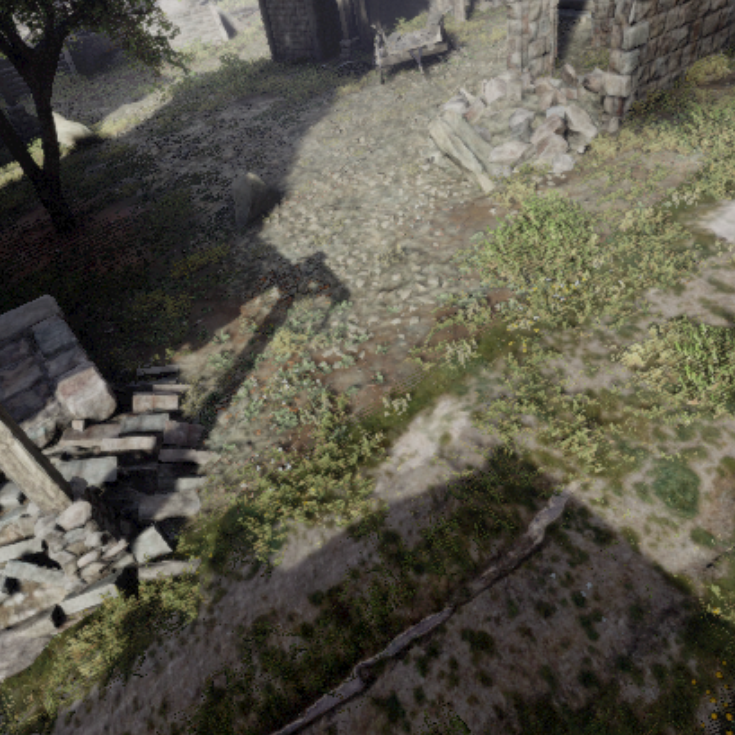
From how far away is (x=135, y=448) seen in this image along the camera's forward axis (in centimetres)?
777

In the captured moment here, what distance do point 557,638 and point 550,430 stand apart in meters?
2.28

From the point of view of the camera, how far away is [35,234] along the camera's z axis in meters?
15.3

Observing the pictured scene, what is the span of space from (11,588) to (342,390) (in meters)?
4.52

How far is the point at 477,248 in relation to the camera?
31.4 feet

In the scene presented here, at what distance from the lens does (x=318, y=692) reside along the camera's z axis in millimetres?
5429

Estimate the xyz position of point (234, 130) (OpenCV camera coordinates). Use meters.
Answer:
(-4.08, -7.35, 17.68)

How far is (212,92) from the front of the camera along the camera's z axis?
22017mm

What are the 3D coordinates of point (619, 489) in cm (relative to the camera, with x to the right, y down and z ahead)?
(264, 127, 598)

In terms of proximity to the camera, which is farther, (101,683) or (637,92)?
(637,92)

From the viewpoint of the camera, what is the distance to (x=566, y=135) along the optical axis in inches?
443

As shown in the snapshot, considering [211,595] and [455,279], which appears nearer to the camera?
[211,595]

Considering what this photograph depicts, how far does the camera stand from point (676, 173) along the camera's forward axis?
31.4ft

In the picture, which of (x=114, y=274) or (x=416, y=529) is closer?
(x=416, y=529)

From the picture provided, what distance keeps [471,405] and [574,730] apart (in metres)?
3.58

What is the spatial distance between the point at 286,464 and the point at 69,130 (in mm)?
18364

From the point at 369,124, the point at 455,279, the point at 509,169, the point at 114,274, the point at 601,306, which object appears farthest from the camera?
the point at 369,124

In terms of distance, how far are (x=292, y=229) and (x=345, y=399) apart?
5249 mm

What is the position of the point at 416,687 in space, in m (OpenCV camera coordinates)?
(0.44, 2.86, 5.22)

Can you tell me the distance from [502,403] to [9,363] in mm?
7340

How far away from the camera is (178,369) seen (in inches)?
372

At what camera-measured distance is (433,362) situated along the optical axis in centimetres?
810

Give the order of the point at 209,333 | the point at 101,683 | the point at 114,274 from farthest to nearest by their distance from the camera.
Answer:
the point at 114,274 → the point at 209,333 → the point at 101,683
